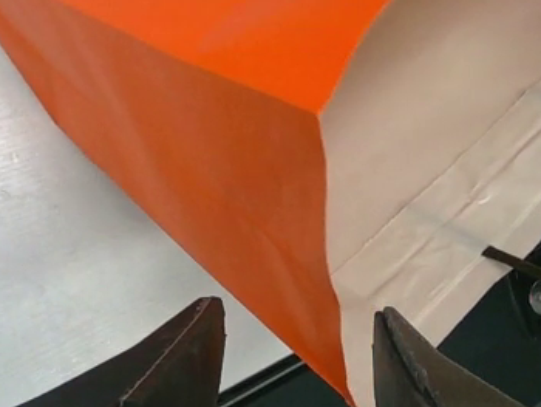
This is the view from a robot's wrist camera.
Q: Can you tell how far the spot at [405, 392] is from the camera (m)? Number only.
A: 0.091
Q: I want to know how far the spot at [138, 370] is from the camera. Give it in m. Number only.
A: 0.097
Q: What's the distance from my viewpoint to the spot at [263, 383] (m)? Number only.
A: 0.409
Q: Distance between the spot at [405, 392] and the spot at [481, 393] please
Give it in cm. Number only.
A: 1.1
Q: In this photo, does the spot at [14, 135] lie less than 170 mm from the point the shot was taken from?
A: No.
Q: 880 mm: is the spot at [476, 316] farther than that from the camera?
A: No.
